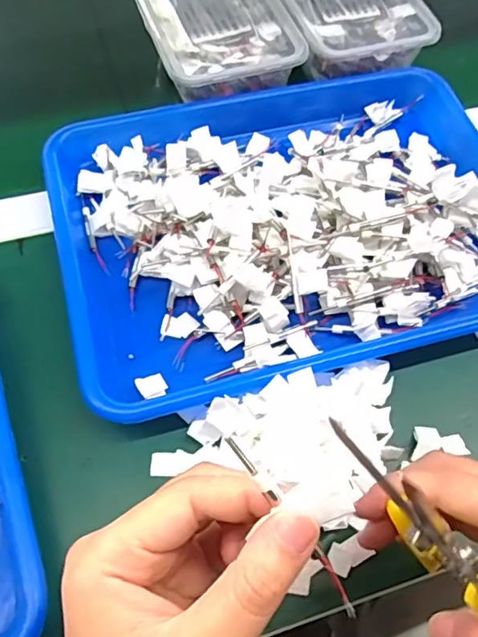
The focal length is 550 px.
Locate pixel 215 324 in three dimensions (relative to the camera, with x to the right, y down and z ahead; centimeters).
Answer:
(-1.5, 0.4, 36.0)

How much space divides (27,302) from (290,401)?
0.195 m

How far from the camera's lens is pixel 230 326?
14.23 inches

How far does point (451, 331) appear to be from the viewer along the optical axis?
1.208ft

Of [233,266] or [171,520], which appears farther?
[233,266]

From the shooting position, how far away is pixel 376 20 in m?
0.479

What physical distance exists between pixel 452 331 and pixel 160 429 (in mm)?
205

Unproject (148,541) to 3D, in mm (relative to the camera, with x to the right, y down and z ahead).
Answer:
(-30, 74, 179)

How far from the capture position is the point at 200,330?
0.361 m

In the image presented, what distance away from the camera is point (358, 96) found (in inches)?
19.27

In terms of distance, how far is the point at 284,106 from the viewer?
49.6 cm

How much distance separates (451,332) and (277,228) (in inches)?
5.44

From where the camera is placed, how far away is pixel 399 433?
1.088ft

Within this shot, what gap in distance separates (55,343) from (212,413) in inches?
4.90

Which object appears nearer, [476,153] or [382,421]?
[382,421]

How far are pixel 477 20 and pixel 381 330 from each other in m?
0.624

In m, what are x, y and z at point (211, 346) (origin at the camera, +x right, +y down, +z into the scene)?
(-0.018, 0.019, 0.360)

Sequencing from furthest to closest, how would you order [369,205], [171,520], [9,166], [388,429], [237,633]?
[9,166], [369,205], [388,429], [171,520], [237,633]

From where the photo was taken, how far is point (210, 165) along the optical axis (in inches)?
16.35

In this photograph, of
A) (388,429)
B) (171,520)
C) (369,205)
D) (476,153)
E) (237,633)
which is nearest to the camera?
(237,633)

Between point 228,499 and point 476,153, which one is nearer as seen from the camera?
point 228,499

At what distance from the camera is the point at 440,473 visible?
229 mm

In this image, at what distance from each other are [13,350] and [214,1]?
0.336 metres
